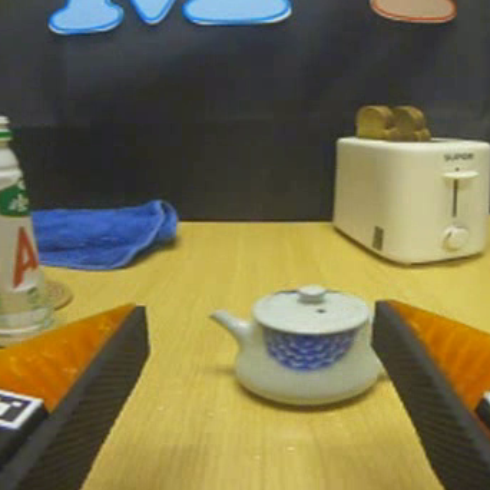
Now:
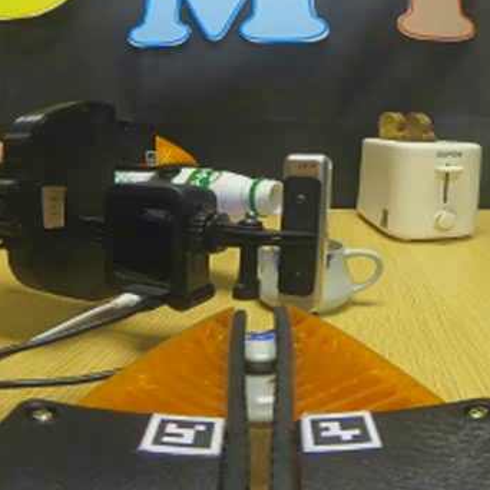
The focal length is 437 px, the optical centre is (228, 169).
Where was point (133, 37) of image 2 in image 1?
[55, 23]
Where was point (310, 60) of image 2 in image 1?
[267, 47]
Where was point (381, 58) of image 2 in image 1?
[351, 43]
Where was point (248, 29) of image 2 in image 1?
[193, 9]
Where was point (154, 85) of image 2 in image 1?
[79, 80]
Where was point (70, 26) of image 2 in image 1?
out of view
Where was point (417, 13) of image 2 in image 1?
out of view
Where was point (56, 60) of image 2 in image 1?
out of view
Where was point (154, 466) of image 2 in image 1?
on the gripper
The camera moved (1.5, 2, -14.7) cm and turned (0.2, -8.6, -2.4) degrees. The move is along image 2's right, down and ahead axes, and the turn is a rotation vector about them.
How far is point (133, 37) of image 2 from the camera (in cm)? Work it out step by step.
In image 1: (55, 23)
Lens distortion: too large to triangulate
Estimated depth ≈ 77.9 cm
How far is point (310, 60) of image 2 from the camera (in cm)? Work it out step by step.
In image 1: (267, 47)
Lens distortion: too large to triangulate
Estimated depth ≈ 75.7 cm
